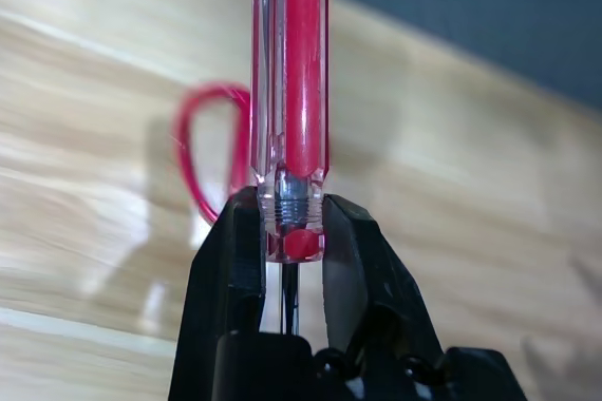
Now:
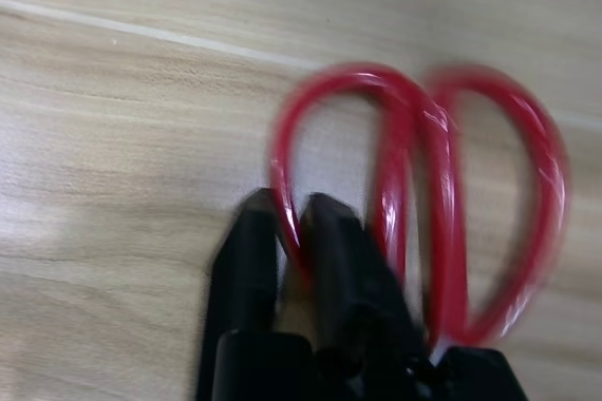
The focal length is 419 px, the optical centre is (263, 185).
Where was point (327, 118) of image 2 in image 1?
[202, 119]
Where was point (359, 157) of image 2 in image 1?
[217, 141]
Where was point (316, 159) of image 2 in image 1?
[194, 139]
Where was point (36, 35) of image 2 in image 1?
[35, 47]
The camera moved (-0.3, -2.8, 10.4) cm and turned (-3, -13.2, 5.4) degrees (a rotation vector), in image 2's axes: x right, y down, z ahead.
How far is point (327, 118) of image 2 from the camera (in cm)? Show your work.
Same point in image 1: (202, 119)
Lens distortion: small
Corrected for the turn = (202, 119) rotated by (3, 13.2, -5.4) degrees = (292, 98)
Disparity in x = 292 - 327 = -35 px
Pixels from centre = 292 - 263 = 29 px
Depth = (focal length × move right - pixels from centre × move ahead) / disparity = (419 × (-0.3) - 29 × 10.4) / (-35) = (-125.7 - 301.6) / (-35) = -427.3 / (-35) = 12.2 cm
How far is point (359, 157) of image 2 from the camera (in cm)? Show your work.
Same point in image 1: (217, 141)
Lens distortion: small
Corrected for the turn = (217, 141) rotated by (3, 13.2, -5.4) degrees = (309, 119)
Disparity in x = 309 - 359 = -50 px
Pixels from centre = 309 - 263 = 46 px
Depth = (focal length × move right - pixels from centre × move ahead) / disparity = (419 × (-0.3) - 46 × 10.4) / (-50) = (-125.7 - 478.4) / (-50) = -604.1 / (-50) = 12.1 cm
